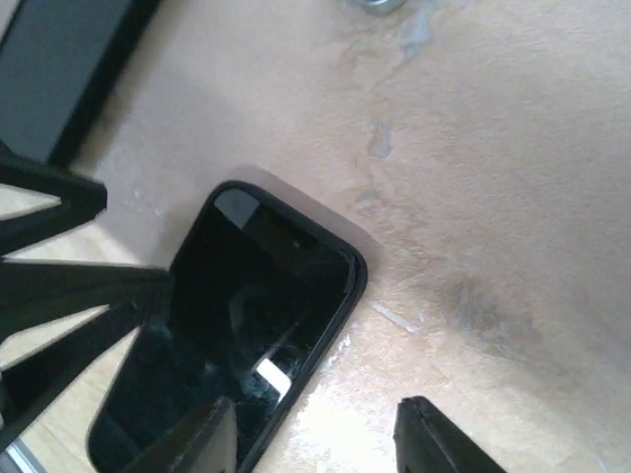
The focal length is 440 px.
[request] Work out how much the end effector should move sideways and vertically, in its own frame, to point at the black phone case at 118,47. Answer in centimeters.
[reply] Left: 9.5 cm; up: 7.5 cm
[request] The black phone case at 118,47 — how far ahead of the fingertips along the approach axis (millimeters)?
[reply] ~160 mm
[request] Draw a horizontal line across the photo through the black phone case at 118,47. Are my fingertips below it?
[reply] Yes
